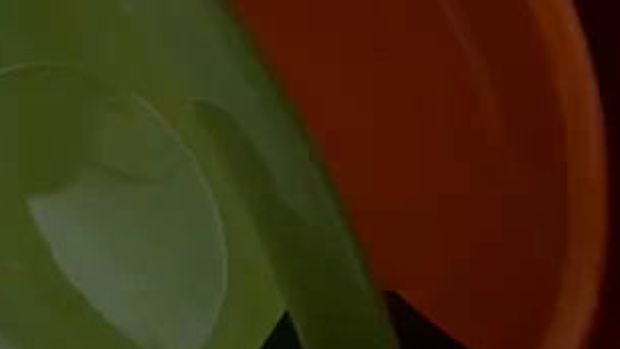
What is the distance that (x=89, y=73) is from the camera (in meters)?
0.131

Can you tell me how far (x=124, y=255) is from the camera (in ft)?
0.456

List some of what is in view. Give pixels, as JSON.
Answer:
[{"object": "orange bowl", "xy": [473, 142]}]

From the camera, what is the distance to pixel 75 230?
0.458 ft

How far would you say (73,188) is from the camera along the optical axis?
0.453ft

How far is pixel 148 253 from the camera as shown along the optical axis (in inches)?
5.44
